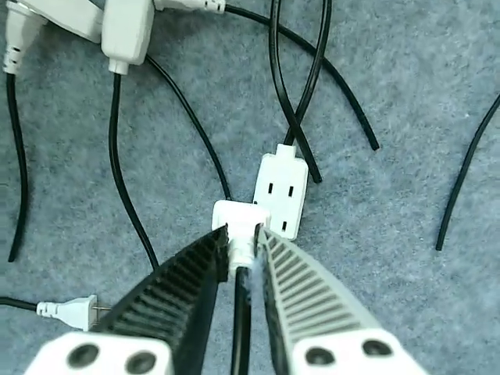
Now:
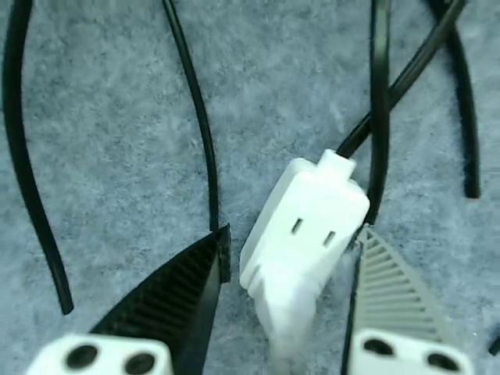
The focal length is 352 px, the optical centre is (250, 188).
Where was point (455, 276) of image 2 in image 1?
[389, 202]
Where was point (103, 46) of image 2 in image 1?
[151, 124]
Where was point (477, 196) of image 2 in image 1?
[378, 147]
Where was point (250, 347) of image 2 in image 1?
hidden
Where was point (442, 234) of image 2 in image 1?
[369, 177]
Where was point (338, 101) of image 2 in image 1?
[279, 117]
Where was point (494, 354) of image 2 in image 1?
[440, 250]
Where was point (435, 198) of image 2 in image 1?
[356, 155]
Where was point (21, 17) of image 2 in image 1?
[113, 119]
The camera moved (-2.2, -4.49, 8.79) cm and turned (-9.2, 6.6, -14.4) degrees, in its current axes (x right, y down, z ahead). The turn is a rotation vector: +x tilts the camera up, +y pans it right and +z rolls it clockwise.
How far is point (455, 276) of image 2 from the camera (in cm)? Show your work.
Same point in image 1: (389, 202)
Lens distortion: small
Corrected for the turn = (389, 202) rotated by (9.2, -6.6, 14.4) degrees = (344, 174)
Disparity in x = 344 - 455 = -111 px
Pixels from centre = 344 - 250 = 94 px
Depth = (focal length × move right - pixels from centre × move ahead) / disparity = (352 × (-2.2) - 94 × 8.79) / (-111) = (-774.4 - 826.26) / (-111) = -1600.66 / (-111) = 14.4 cm
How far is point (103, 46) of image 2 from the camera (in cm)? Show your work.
Same point in image 1: (151, 124)
Lens distortion: small
Corrected for the turn = (151, 124) rotated by (9.2, -6.6, 14.4) degrees = (128, 30)
Disparity in x = 128 - 103 = 25 px
Pixels from centre = 128 - 250 = -122 px
Depth = (focal length × move right - pixels from centre × move ahead) / disparity = (352 × (-2.2) - (-122) × 8.79) / 25 = (-774.4 - (-1072.38)) / 25 = 297.98 / 25 = 11.9 cm
